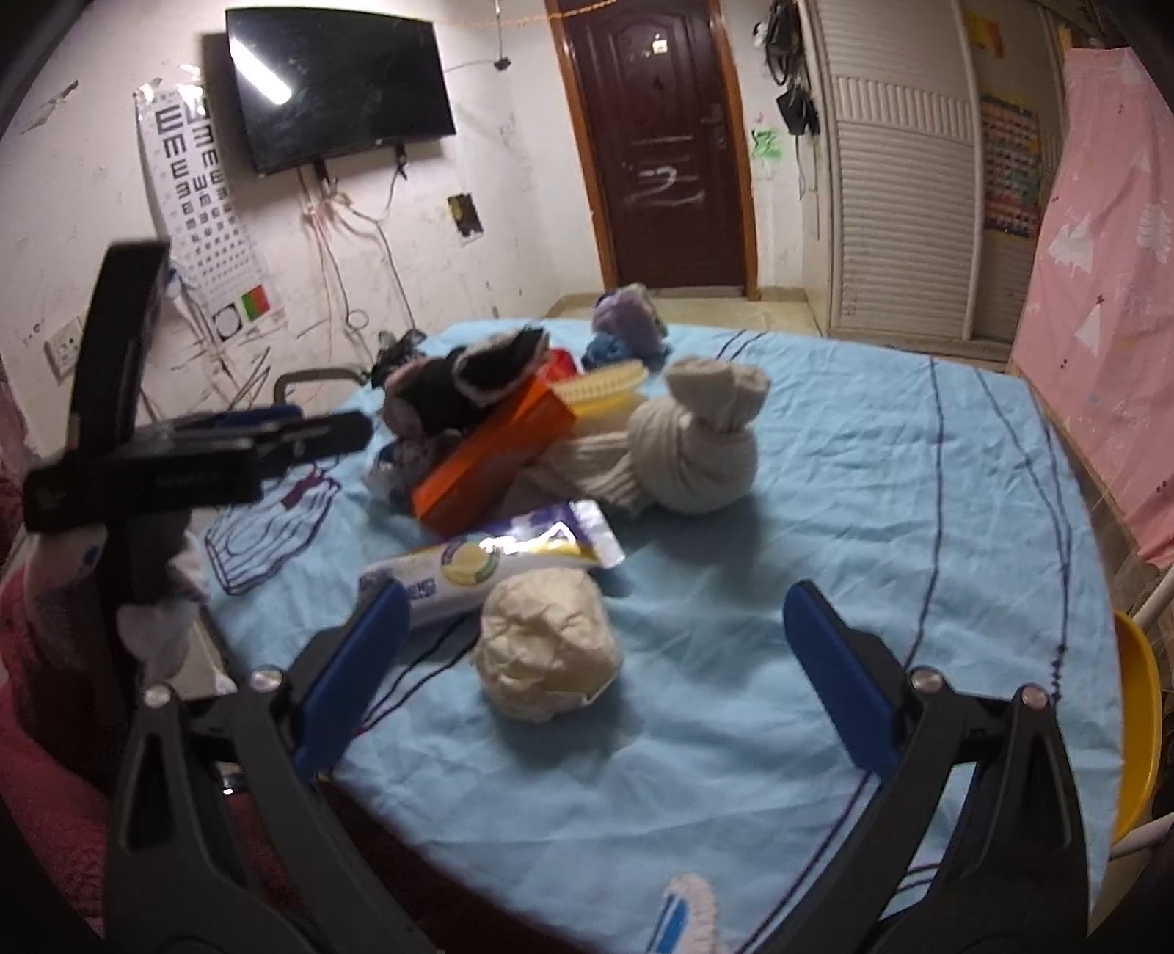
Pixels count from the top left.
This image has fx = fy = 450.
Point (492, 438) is 41 mm above the tabletop.
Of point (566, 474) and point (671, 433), point (566, 474) is lower.
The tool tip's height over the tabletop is 47 mm.
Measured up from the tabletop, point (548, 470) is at 22 mm.
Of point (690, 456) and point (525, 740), point (690, 456) is higher.
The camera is 154 mm above the tabletop.
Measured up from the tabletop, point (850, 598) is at 0 mm.
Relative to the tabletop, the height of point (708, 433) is 45 mm.
